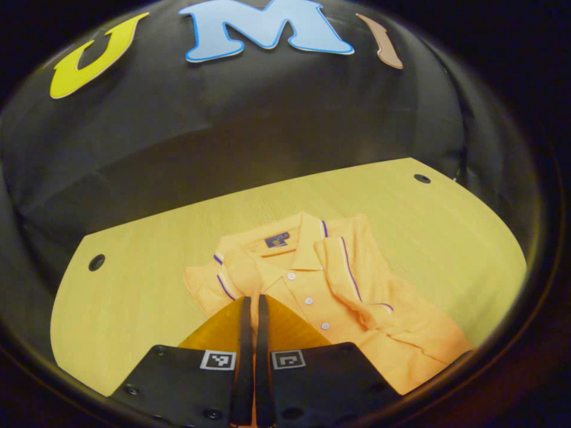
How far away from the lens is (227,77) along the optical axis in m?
0.177

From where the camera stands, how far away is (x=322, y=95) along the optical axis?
224mm

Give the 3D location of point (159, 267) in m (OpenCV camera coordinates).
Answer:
(-0.142, 0.070, 0.175)

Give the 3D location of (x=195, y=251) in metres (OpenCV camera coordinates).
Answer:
(-0.102, 0.049, 0.197)

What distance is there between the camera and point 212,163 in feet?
0.814

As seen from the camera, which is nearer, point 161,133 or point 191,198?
point 161,133

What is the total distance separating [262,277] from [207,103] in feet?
0.801

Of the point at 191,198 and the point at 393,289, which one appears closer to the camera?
the point at 393,289

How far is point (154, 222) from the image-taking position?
24.1 cm

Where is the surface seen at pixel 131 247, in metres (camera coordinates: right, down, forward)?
(-0.211, 0.053, 0.196)

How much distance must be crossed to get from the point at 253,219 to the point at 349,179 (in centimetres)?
19.6

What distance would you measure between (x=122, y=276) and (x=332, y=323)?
0.238 meters

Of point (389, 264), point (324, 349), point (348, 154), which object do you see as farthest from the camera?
point (348, 154)

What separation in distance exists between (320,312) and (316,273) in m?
0.041

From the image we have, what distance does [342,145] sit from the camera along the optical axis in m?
0.289

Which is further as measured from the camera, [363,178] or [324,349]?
[363,178]

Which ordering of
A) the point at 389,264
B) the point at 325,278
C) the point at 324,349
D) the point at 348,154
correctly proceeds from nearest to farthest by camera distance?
1. the point at 324,349
2. the point at 325,278
3. the point at 389,264
4. the point at 348,154

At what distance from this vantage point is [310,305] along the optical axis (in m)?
0.137

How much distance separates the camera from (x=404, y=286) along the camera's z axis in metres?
0.186

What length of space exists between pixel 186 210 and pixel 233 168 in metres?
0.103

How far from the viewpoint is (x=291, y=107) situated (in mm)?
227

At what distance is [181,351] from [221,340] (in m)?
0.026

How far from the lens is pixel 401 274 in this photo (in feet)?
0.678
